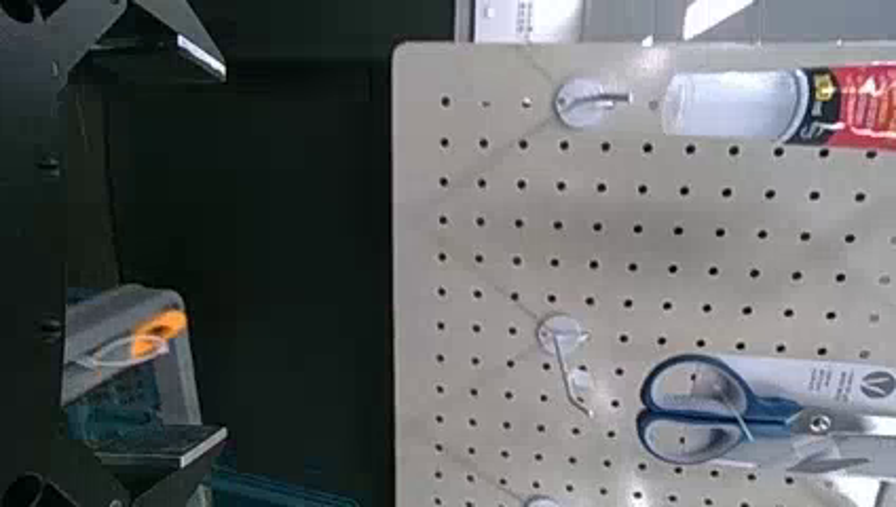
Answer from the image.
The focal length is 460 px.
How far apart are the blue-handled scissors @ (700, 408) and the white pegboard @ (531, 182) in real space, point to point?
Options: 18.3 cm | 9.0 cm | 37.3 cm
18.3 cm
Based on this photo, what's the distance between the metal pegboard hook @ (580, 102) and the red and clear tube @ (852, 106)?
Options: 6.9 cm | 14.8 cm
14.8 cm
